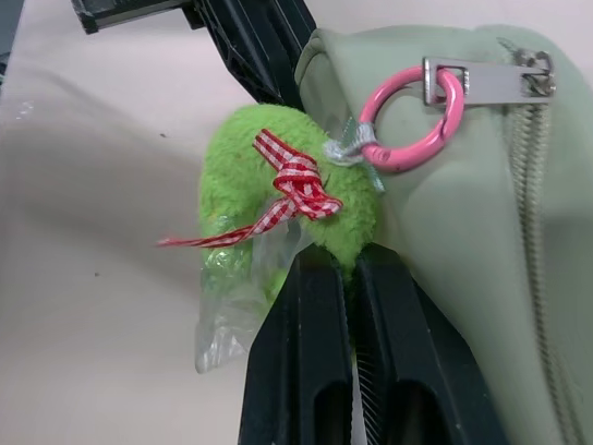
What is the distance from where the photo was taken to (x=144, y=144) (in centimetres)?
27.9

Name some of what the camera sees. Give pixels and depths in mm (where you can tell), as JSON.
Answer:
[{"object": "pink ring", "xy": [410, 119]}, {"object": "green plush keychain", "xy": [281, 201], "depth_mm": 96}]

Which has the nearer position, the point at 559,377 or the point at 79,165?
the point at 559,377

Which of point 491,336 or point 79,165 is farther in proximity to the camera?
point 79,165

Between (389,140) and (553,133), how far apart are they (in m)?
0.036

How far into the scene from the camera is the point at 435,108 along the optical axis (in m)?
0.088

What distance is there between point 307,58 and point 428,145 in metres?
0.055

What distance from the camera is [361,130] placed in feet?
0.293

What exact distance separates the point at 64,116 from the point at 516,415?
310 millimetres

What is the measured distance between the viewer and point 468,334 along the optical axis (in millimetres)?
75

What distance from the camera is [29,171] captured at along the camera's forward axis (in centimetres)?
27.2

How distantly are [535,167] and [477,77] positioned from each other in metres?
0.022

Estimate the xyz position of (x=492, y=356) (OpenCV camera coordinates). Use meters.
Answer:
(0.033, 0.022, 0.072)

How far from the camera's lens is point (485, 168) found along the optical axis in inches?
3.30

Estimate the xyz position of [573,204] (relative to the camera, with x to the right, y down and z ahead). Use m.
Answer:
(0.059, -0.004, 0.090)

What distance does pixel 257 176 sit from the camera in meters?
0.107

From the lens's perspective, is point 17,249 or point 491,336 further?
point 17,249

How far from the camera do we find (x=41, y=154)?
278 millimetres
